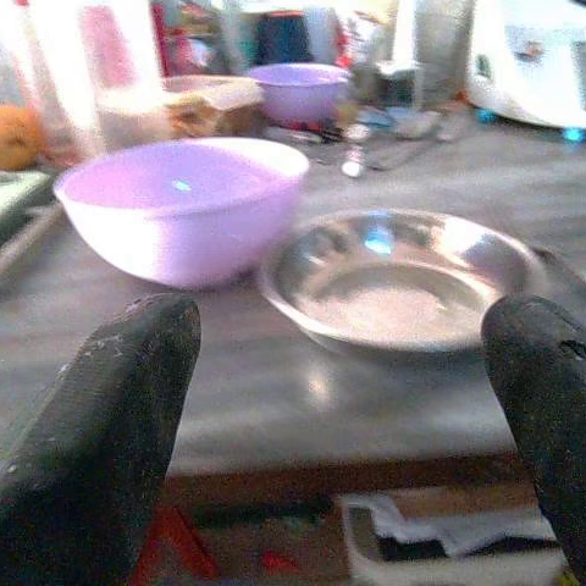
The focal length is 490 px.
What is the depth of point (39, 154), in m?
0.546
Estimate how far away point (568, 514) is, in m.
0.071
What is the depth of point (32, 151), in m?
0.526
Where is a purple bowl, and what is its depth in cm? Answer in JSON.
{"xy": [184, 214], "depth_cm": 23.1}
